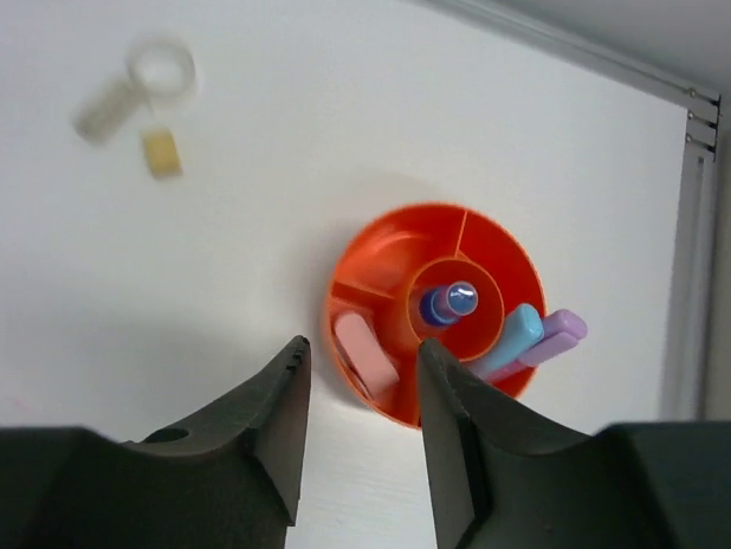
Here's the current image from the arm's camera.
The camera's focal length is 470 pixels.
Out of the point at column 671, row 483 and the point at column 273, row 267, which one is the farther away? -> The point at column 273, row 267
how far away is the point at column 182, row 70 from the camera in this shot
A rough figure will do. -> Around 391 mm
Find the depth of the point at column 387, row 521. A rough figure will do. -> Around 359 mm
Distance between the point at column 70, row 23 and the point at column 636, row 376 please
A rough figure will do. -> Around 578 mm
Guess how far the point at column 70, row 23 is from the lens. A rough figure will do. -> Around 381 mm
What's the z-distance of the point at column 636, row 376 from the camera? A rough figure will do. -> Around 420 mm
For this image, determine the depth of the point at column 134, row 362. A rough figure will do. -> Around 346 mm
